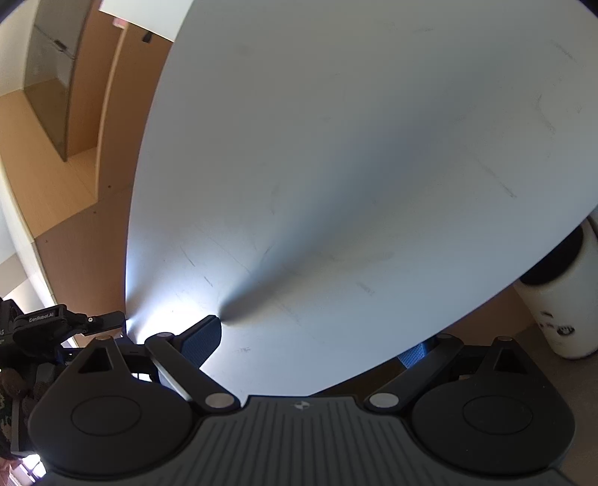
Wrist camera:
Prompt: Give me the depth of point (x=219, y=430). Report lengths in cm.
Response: 4.7 centimeters

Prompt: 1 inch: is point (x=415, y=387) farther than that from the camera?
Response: yes

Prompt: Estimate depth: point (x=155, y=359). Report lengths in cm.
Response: 7.2 centimeters

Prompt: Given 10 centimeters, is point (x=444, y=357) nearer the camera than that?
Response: yes

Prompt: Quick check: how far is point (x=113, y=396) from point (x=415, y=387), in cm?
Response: 7.6 centimeters

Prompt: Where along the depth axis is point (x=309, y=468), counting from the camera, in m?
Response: 0.038 meters

